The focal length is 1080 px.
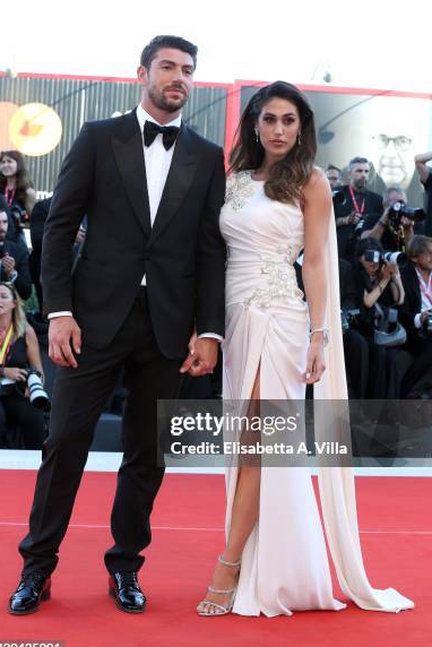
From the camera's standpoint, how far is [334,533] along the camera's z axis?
3341 mm

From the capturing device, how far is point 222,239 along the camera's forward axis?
3.20 meters

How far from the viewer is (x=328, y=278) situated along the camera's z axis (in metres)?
3.33

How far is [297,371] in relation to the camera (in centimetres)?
322

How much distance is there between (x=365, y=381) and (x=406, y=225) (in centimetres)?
115

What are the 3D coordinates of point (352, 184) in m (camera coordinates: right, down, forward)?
(0.95, -0.97, 7.52)

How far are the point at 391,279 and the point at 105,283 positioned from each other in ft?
14.3

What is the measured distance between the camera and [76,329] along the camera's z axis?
119 inches

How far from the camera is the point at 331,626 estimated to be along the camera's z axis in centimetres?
302

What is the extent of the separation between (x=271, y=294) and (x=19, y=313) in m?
3.49

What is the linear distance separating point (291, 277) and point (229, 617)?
1.00 m

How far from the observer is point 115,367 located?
3.08m

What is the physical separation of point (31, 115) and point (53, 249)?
765cm

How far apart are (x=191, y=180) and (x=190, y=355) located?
50 centimetres

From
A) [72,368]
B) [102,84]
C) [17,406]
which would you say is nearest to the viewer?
[72,368]

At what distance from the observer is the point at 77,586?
3.32 meters

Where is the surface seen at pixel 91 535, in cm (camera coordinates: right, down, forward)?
(-48, 82, 418)

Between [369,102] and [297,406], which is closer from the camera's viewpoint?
[297,406]

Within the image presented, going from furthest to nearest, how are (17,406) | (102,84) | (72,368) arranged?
(102,84) > (17,406) > (72,368)

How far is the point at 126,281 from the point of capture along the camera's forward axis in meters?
3.03

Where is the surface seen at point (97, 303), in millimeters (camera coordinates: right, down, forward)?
(-334, -56, 3043)

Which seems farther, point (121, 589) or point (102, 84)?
point (102, 84)

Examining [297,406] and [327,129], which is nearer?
[297,406]
